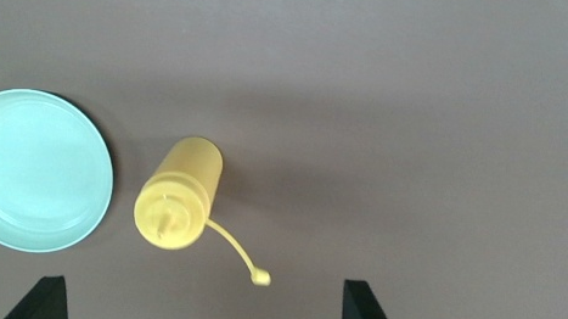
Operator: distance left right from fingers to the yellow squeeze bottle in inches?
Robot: 1.7 to the left
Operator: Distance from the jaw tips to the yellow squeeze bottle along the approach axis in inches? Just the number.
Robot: 8.9
